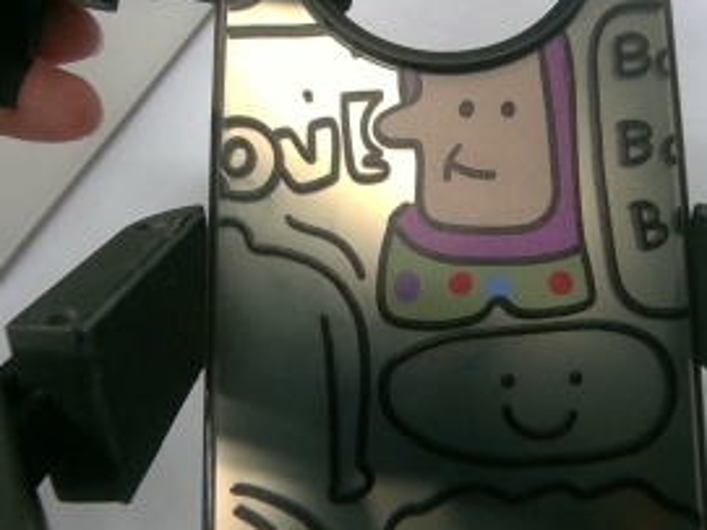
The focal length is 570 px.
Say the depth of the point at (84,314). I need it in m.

0.066 meters

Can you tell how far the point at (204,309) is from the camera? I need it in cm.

9.1 centimeters

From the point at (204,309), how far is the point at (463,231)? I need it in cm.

4.2 centimeters

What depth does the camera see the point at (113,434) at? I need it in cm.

7.0 centimeters

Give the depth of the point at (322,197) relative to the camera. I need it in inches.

3.4 inches

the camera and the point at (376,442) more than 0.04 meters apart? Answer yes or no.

yes

